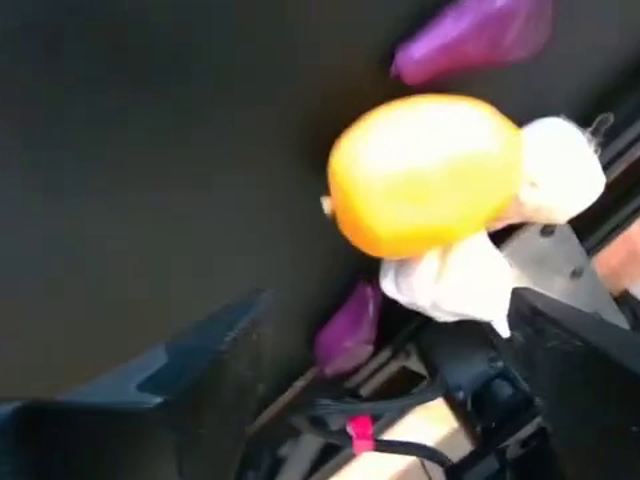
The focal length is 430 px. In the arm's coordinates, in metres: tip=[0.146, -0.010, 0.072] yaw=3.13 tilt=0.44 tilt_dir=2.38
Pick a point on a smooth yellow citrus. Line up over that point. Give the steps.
Smooth yellow citrus: pixel (423, 174)
Going straight down, the gripper lands at: (338, 199)
Gap right in the picture ~ 0.027 m
Gap up in the picture ~ 0.010 m
Picture right, in the arm's axes = (cos(yaw), sin(yaw)) = (cos(3.13), sin(3.13)) = (-1.000, 0.012)
Picture up, in the arm's axes = (-sin(yaw), cos(yaw)) = (-0.012, -1.000)
Move = gap right * picture right + gap up * picture up = 0.027 * (-1.000, 0.012) + 0.010 * (-0.012, -1.000) = (-0.027, -0.010) m
Target = tip + move = (0.146, -0.010) + (-0.027, -0.010) = (0.119, -0.020) m
Length of the move = sqrt((-0.027)**2 + (-0.010)**2) = 0.029 m
Lined up before moving (within 0.02 m)? 0.029 >= 0.02, so no
